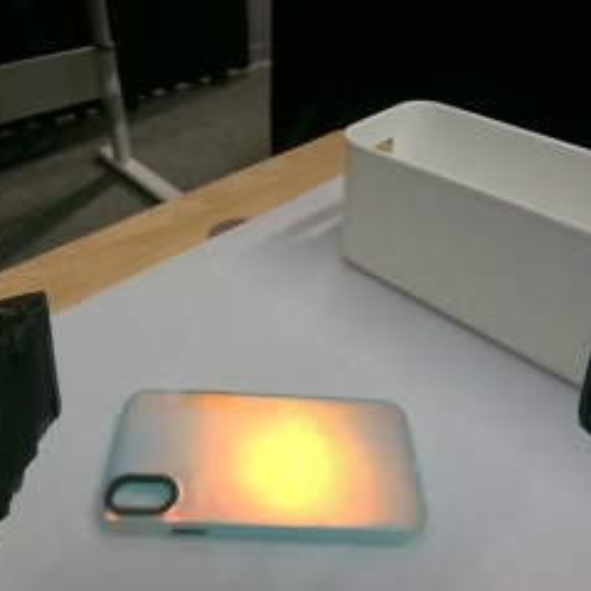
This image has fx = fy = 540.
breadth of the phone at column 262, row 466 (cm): 7.0
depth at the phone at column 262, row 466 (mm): 250
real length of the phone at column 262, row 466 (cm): 14.6
